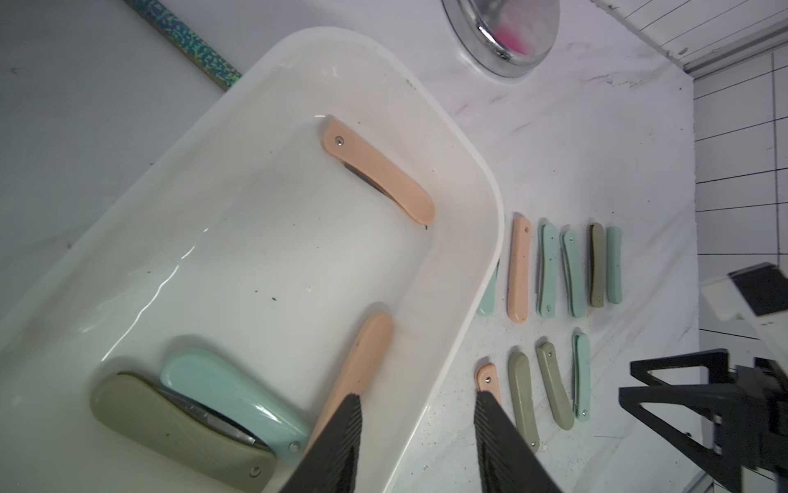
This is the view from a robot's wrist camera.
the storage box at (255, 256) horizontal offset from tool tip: 9.3 centimetres to the left.
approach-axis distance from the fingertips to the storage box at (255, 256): 8.7 centimetres.
